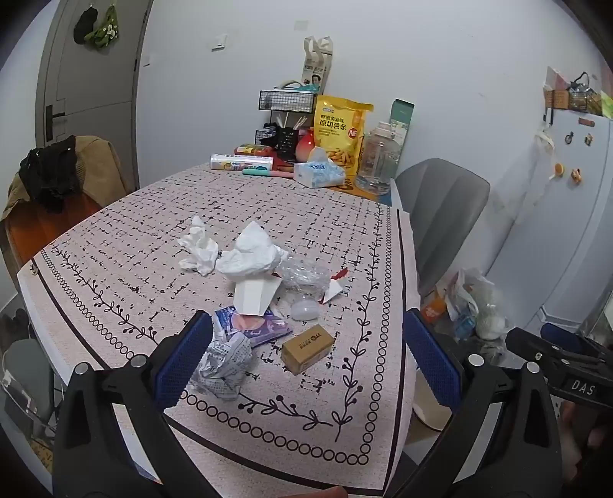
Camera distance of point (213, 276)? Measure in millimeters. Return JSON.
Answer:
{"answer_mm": 306}
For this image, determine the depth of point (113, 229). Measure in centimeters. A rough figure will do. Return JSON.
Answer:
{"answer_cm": 35}
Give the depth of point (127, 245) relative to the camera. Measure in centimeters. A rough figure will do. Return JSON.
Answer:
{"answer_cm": 32}
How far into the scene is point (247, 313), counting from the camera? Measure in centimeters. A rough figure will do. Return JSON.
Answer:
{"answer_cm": 23}
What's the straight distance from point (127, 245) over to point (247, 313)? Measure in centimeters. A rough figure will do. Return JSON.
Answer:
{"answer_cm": 27}
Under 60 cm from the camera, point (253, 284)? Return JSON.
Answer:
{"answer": true}
